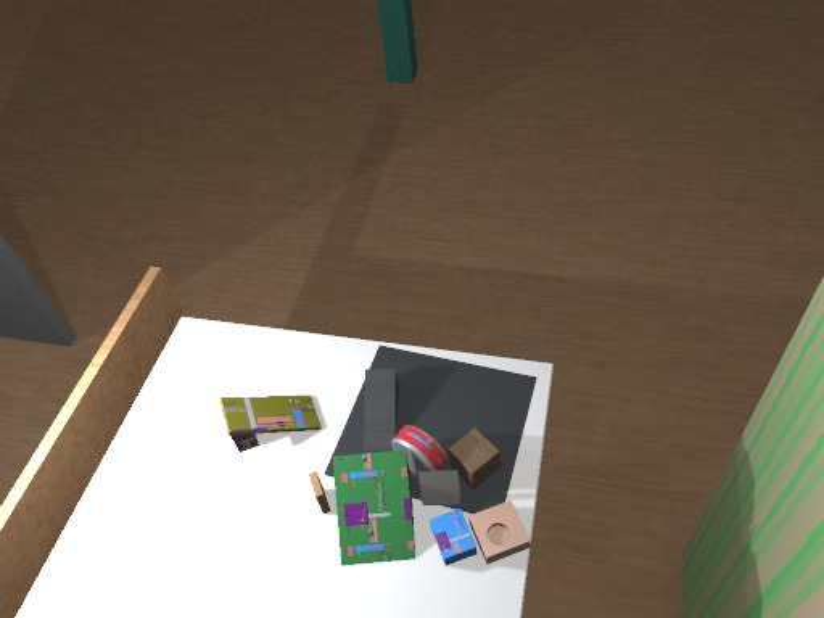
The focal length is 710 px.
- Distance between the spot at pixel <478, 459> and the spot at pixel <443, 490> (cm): 6.7
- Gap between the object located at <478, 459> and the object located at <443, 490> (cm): 1.9
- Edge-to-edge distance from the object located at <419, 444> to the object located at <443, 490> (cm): 1.1
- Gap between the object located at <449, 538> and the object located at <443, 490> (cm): 1.7
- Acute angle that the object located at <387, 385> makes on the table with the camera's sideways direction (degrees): 88
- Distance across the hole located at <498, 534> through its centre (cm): 3.2
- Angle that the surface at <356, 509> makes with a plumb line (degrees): 57
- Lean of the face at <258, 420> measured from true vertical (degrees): 60
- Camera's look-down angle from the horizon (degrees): 50
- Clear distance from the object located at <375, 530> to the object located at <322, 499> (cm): 1.7
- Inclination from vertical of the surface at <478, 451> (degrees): 90
